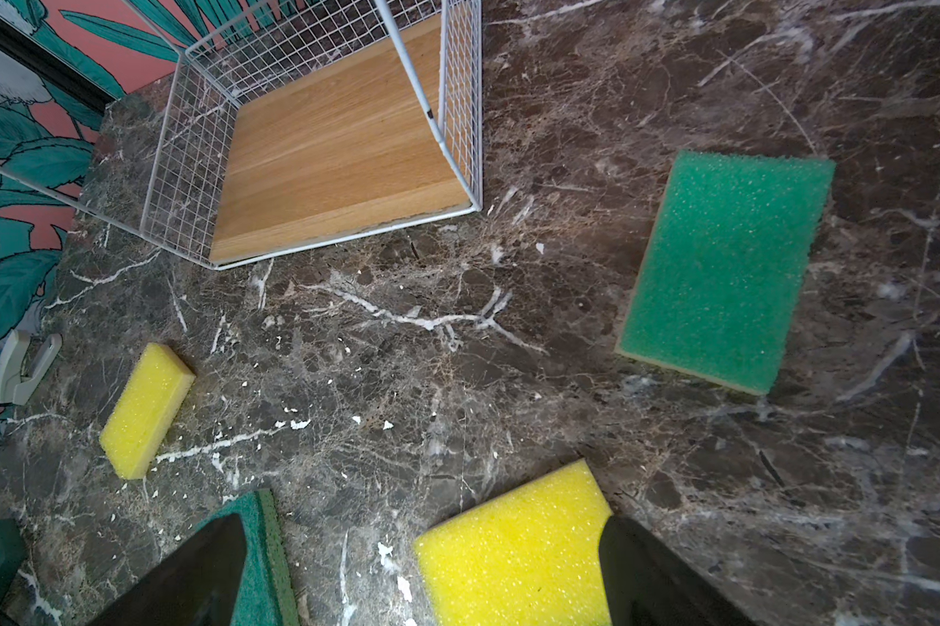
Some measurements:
**Question:** If the robot clears objects from left to right in the image, which does it pick first, the green sponge located at (726, 259) or the yellow sponge located at (160, 379)?
**Answer:** The yellow sponge.

**Question:** In a sideways sweep starting at the far left edge of the camera view, does the gripper line up with the green sponge located at (726, 259) before or after its current spot?
**Answer:** After.

**Question:** When a scanner sweeps this picture from top to bottom, does it reach the yellow sponge located at (160, 379) later than the green sponge located at (726, 259)?
**Answer:** Yes.

**Question:** Would the left arm have the shorter reach to the yellow sponge located at (160, 379), if arms stood at the photo's left and right edges?
**Answer:** Yes.

